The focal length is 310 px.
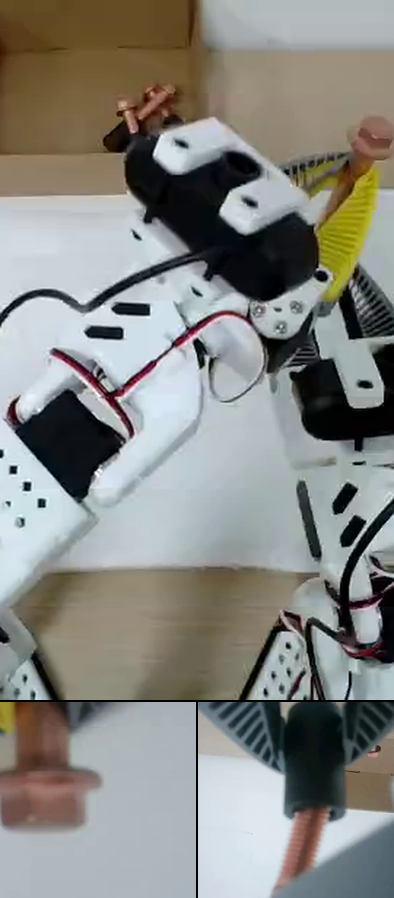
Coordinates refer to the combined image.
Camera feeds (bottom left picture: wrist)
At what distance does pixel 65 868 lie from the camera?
422 mm

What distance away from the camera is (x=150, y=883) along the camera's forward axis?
454mm

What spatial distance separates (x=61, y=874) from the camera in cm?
42.5

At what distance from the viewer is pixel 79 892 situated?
43.7 cm
